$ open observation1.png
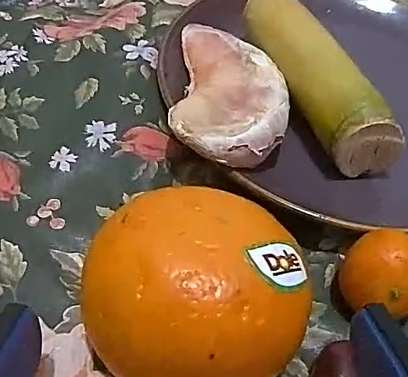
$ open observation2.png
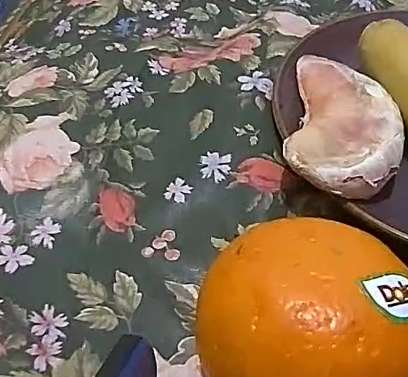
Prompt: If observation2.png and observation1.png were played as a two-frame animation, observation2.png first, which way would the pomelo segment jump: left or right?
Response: Left

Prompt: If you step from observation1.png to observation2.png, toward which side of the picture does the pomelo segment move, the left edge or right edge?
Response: Right edge

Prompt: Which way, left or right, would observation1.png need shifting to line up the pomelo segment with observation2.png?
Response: Right

